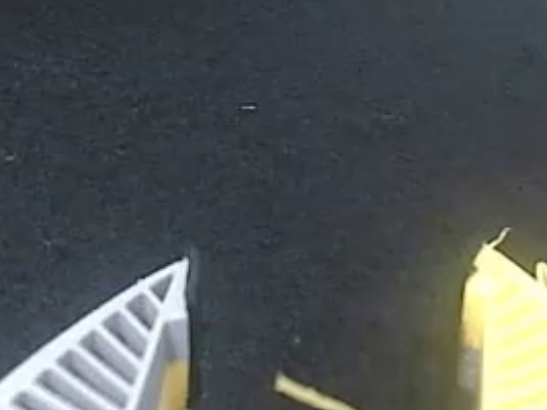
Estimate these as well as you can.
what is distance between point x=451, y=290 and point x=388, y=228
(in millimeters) 24 millimeters.
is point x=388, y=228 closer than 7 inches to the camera No.
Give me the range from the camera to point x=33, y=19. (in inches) 10.8 inches.
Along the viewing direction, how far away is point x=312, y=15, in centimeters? 30.3 centimeters.
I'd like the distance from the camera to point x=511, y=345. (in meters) 0.115 meters.
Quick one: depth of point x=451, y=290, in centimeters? 24.3 centimeters.
